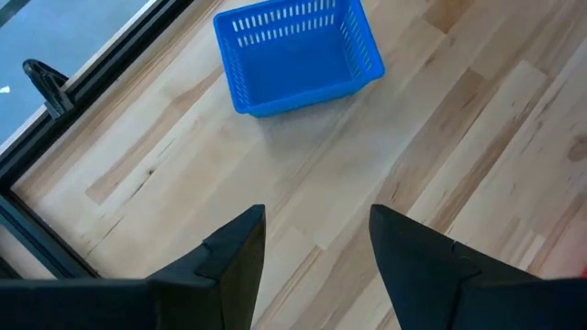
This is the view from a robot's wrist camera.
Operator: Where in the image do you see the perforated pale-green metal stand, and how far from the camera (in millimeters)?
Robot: The camera can't see the perforated pale-green metal stand from here.
Operator: What's the spatial distance between the spot at (x=271, y=251) and the loose blue basket located at (x=294, y=50)? No need to be exact.
Robot: About 234 mm
